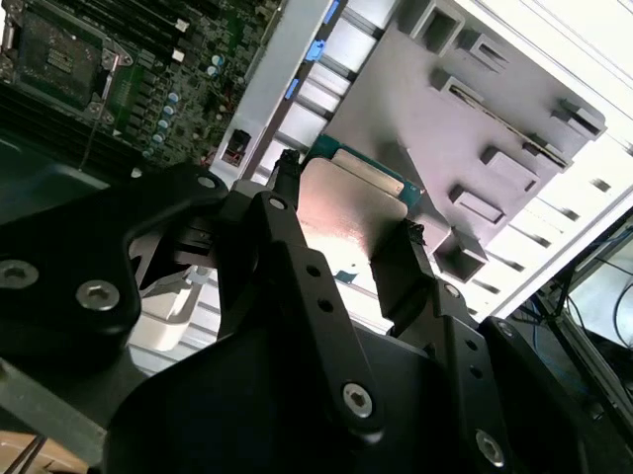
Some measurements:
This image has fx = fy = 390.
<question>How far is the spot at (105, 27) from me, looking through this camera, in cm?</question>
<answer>Somewhere near 30.4 cm.</answer>
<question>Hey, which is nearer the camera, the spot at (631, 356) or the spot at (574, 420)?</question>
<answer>the spot at (574, 420)</answer>
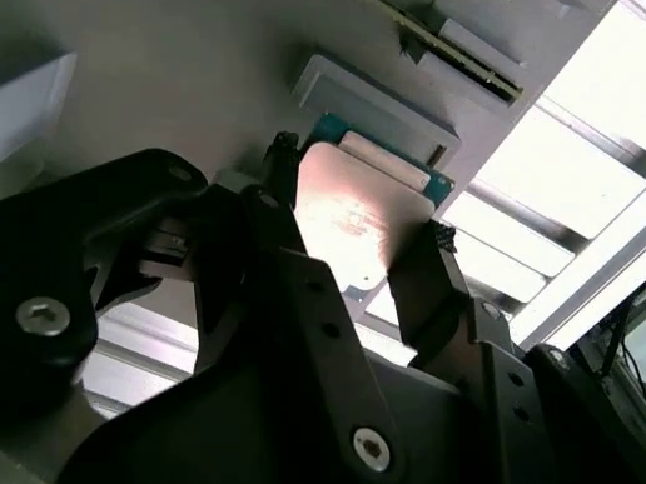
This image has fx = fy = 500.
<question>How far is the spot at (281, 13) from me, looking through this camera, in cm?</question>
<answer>Somewhere near 15.5 cm.</answer>
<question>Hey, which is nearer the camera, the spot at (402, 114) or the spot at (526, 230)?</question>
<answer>the spot at (402, 114)</answer>
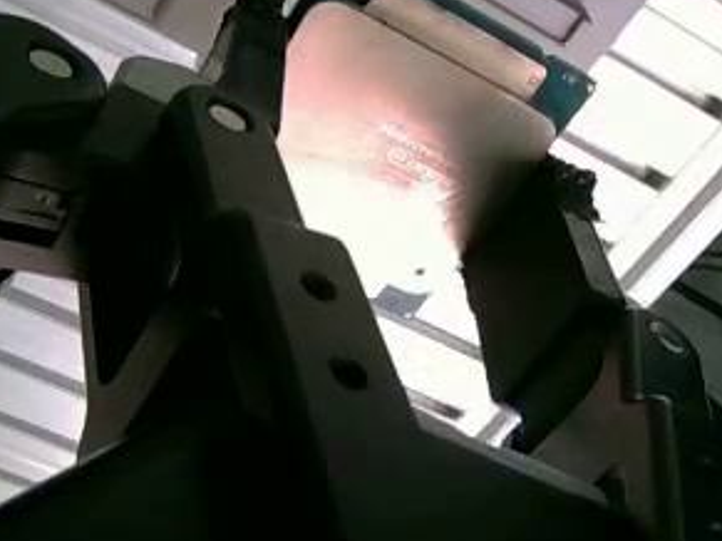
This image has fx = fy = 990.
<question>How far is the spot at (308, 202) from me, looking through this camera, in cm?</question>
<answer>Somewhere near 14.9 cm.</answer>
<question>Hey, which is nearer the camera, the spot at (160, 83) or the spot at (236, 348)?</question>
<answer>the spot at (236, 348)</answer>
